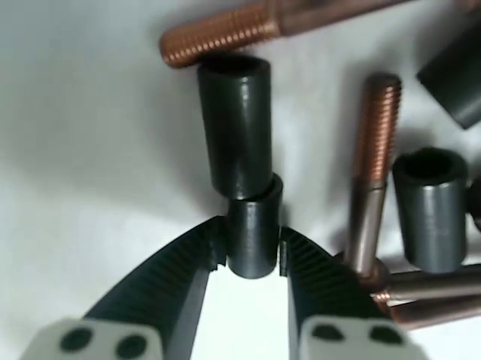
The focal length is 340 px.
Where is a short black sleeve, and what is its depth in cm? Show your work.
Pixel: (255, 226)
Edge pixels: (227, 224), (279, 228)
Span in the image = √((279 − 227)² + (228 − 224)²) = 52 px
Real span ≈ 1.8 cm
Depth = focal length × real span ÷ span in the image = 340 × 1.8 ÷ 52 = 11.8 cm
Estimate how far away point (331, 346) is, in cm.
7.0
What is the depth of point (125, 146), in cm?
12.4
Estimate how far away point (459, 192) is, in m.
0.103
